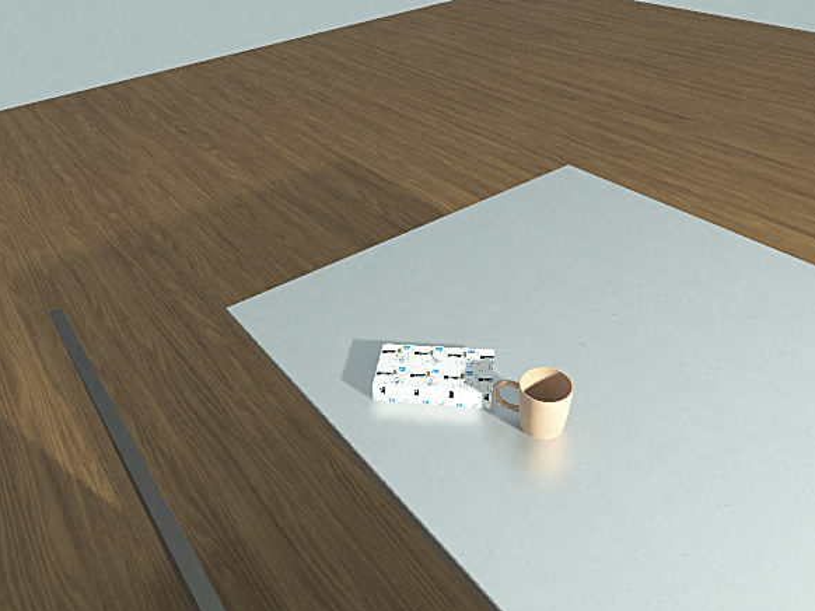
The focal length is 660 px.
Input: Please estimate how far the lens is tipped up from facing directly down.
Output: 54°
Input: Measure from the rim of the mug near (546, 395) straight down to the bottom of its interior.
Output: 7.6 cm
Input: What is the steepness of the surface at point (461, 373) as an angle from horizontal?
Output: 0°
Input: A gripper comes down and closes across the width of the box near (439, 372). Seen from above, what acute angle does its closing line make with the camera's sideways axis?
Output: 80°
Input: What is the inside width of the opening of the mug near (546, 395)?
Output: 7.3 cm
